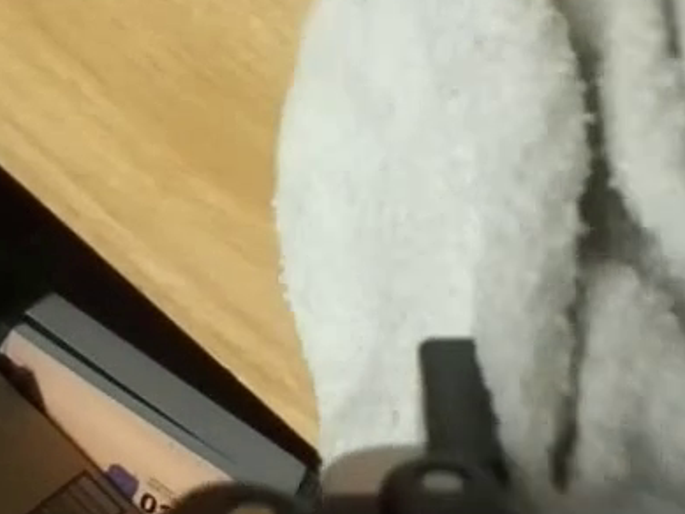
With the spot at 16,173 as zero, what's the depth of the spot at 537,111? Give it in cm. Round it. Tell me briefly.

Roughly -19 cm.

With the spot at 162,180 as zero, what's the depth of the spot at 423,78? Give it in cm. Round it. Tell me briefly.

Roughly -16 cm.

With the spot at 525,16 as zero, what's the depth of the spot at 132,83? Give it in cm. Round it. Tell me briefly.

Roughly 16 cm.

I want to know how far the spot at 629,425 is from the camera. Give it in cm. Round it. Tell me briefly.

About 14 cm from the camera.

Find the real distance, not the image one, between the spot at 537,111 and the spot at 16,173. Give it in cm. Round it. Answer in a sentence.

They're about 22 cm apart.

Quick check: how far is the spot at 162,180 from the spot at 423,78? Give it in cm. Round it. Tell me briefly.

Estimated: 17 cm.

